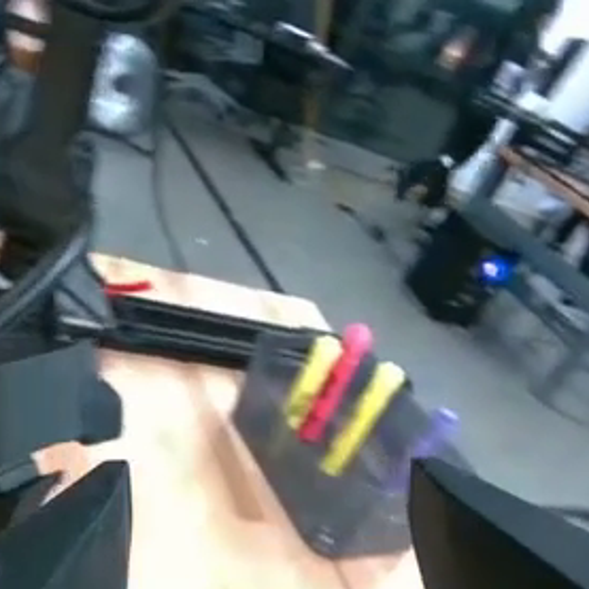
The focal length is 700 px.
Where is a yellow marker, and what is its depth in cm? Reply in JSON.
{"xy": [324, 351], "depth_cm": 56.4}
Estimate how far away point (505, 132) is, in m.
4.009
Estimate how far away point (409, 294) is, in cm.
377.9
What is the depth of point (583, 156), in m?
3.733
